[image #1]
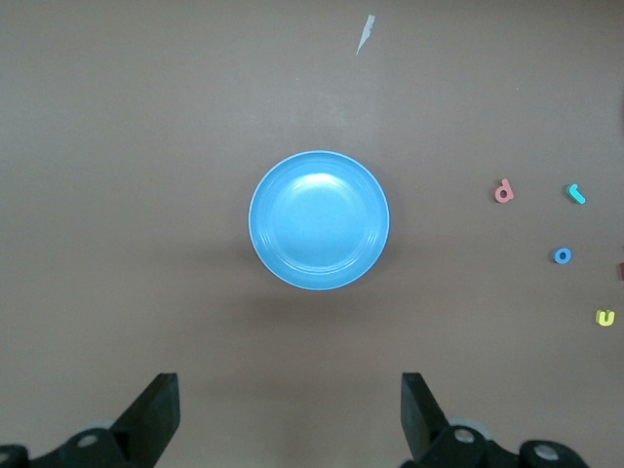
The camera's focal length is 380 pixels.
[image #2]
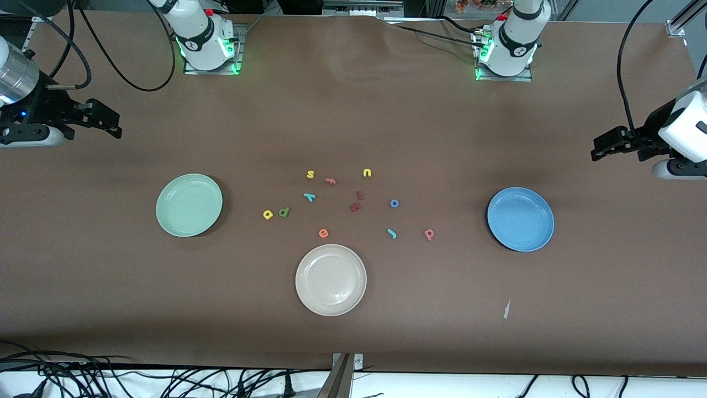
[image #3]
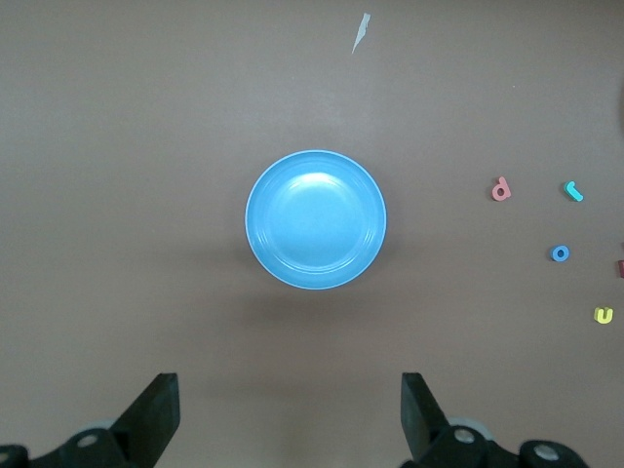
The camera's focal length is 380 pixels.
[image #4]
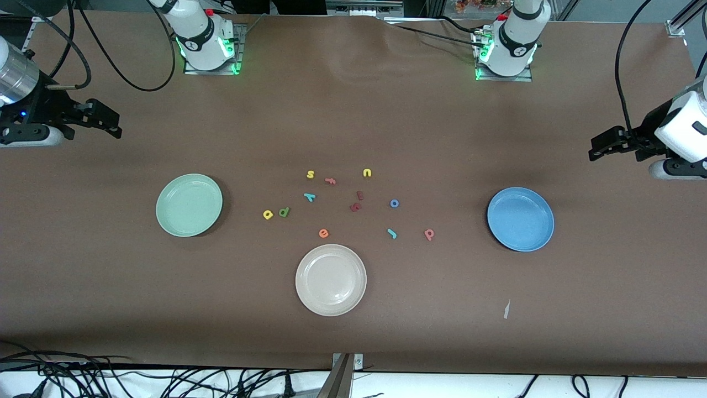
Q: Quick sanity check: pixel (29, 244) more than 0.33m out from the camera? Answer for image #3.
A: Yes.
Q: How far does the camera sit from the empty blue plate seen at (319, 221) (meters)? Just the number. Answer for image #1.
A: 0.552
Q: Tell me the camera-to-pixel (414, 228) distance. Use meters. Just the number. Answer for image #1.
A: 0.563
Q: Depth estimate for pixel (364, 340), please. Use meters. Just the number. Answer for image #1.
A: 0.591
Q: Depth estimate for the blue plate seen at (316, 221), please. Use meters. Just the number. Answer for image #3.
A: 0.552
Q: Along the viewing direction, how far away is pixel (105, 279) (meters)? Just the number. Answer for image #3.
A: 0.567
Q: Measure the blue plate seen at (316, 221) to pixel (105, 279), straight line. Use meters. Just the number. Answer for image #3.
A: 0.330
